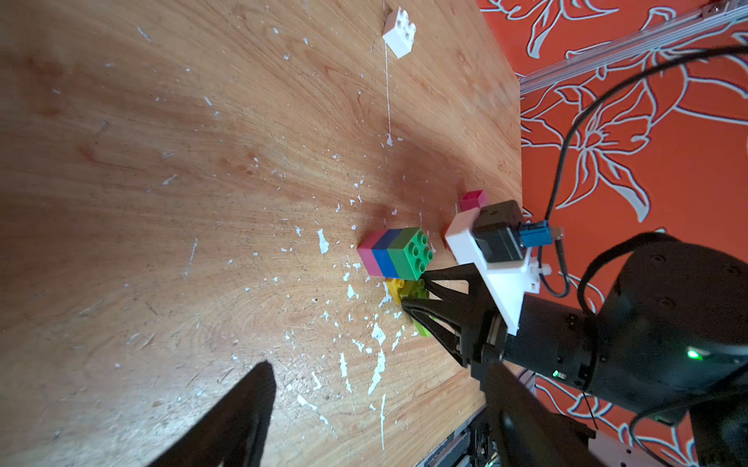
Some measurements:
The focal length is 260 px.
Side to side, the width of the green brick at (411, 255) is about 3.5 cm.
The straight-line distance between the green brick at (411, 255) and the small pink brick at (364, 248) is 4.9 cm.
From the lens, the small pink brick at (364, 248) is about 24.4 cm away.
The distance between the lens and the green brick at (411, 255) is 21.5 cm.
